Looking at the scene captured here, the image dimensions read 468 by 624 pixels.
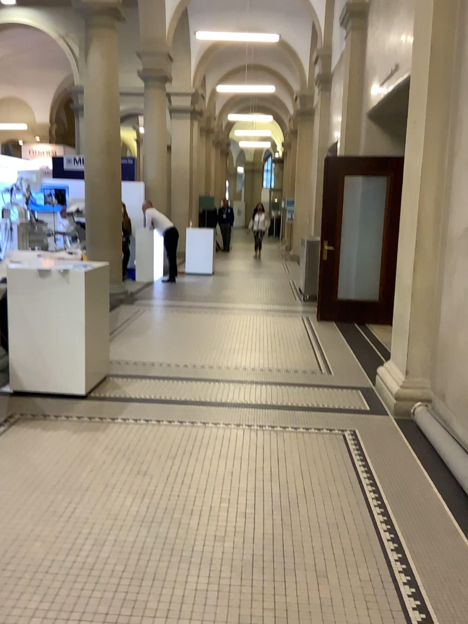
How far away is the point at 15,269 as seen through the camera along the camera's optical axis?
14.7ft

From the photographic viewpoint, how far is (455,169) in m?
3.89

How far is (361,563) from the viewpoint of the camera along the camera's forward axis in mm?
2514

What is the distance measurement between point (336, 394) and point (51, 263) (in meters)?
2.43

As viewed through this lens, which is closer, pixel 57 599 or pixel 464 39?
pixel 57 599

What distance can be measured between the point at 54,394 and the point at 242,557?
2.45 meters

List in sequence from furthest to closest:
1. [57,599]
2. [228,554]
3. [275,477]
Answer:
[275,477], [228,554], [57,599]

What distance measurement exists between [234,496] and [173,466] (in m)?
0.47

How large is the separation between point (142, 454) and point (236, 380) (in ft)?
4.91

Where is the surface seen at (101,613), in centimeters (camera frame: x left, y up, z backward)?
(48, -109, -217)

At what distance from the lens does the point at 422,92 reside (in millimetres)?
4168

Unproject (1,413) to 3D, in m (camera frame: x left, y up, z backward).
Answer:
(1.56, -0.68, -3.97)

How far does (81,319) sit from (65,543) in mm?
2138

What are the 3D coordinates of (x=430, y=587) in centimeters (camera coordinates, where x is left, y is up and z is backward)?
(-78, -109, -237)

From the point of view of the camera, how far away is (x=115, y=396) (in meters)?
4.43

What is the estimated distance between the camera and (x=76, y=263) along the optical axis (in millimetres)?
4531

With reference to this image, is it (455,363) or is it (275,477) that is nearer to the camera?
(275,477)

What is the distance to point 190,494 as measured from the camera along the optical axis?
303 centimetres

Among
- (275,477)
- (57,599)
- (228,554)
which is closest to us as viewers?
(57,599)

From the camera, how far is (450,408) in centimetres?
391

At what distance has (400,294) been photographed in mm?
4580

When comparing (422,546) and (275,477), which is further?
(275,477)

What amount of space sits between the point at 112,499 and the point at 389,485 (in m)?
1.46
